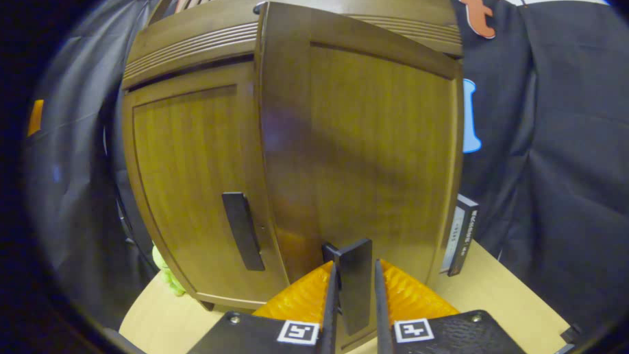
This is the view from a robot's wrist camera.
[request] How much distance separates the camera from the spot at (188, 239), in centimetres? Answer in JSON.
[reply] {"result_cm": 28.8}
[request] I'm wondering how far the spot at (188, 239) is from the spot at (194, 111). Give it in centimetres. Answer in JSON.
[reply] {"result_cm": 20.5}
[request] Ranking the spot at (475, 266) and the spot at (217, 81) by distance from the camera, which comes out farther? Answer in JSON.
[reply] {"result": "spot at (475, 266)"}
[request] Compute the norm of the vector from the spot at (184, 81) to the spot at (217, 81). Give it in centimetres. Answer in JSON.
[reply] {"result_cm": 5.3}
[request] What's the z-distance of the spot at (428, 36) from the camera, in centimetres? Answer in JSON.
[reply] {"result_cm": 19.4}
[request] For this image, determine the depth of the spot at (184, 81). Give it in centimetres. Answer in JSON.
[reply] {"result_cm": 22.2}
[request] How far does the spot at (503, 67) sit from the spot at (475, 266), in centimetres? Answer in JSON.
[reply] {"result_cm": 81.3}
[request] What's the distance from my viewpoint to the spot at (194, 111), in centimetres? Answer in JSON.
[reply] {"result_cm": 23.1}
